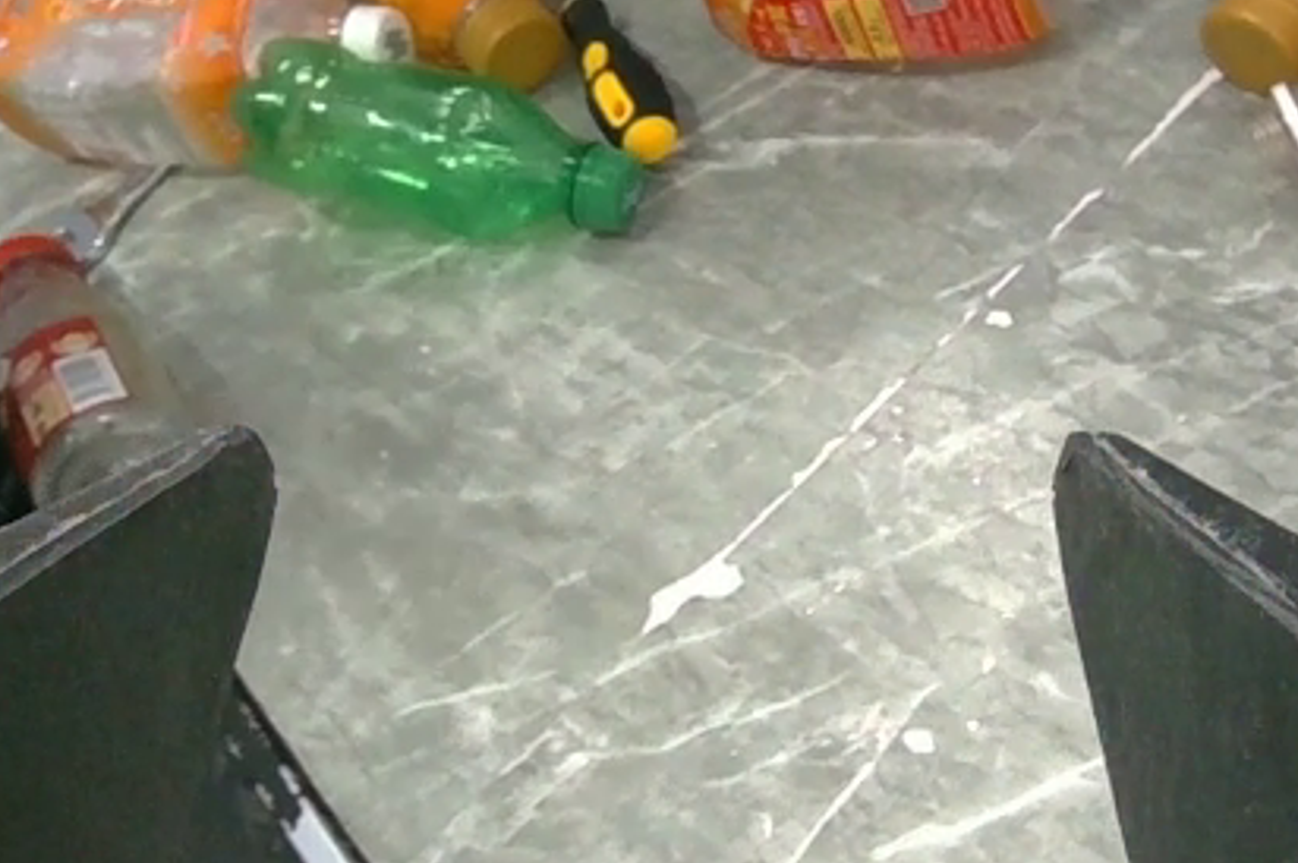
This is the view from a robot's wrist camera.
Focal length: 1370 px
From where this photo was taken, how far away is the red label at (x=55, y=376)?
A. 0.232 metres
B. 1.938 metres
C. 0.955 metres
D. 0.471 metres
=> D
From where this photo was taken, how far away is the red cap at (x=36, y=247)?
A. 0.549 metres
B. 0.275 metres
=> A
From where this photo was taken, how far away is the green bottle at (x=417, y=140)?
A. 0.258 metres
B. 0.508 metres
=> B
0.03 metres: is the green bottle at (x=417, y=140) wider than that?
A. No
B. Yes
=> B
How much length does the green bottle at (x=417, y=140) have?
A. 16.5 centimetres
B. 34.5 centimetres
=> A
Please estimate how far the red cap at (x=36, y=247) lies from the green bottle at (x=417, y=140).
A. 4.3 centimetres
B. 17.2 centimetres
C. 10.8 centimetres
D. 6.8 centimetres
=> B
